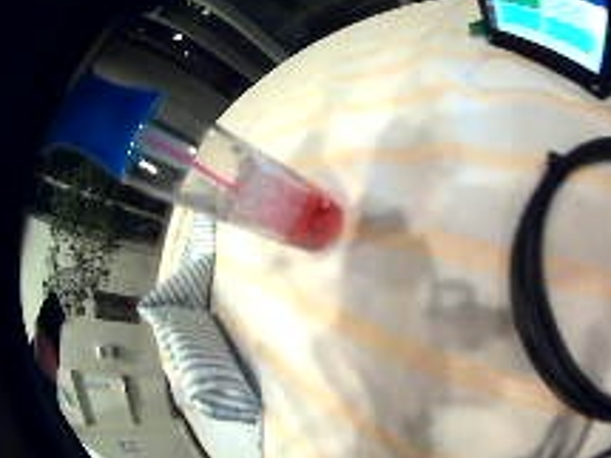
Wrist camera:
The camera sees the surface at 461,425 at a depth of 7.4 centimeters.
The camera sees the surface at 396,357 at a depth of 11.7 centimeters.
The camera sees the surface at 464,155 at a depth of 12.3 centimeters.
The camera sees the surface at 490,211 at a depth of 10.3 centimeters.
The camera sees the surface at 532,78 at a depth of 9.4 centimeters.
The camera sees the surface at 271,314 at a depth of 21.2 centimeters.
